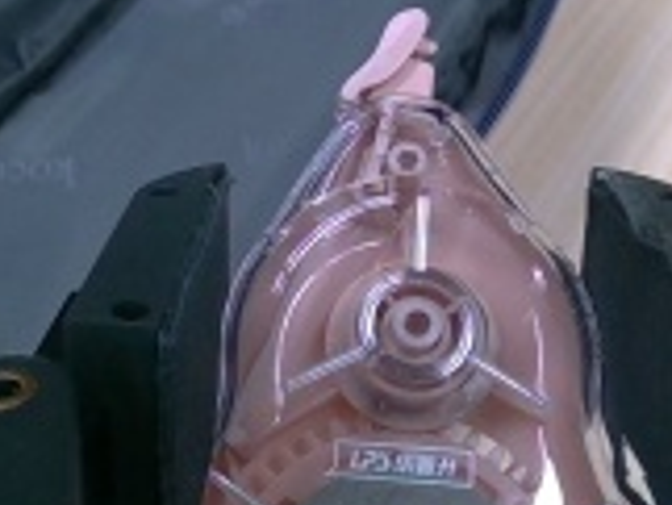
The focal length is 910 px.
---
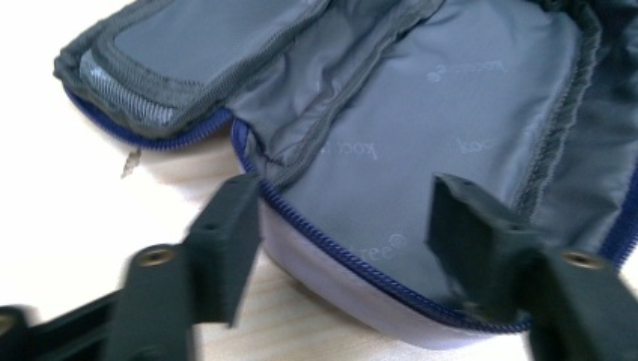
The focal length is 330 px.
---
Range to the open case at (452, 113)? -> around 6.3 inches
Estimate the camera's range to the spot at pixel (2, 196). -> around 5.3 inches
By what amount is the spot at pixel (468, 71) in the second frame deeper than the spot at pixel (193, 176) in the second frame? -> around 1.1 inches
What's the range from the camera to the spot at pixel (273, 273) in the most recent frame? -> around 5.2 inches
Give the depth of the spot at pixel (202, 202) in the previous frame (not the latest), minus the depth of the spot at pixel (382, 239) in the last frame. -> -1.0 inches
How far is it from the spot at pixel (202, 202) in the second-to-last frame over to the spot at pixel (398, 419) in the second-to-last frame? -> around 1.2 inches
